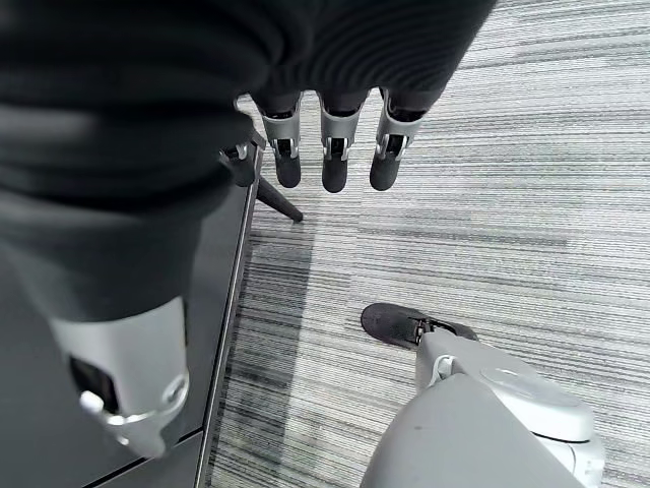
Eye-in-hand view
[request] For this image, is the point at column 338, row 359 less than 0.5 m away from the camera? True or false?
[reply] false
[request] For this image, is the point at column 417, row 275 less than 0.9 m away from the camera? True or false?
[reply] true
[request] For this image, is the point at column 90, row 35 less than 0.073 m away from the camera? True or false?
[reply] true
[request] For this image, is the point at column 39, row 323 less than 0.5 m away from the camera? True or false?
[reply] true
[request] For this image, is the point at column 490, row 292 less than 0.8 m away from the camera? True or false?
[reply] true
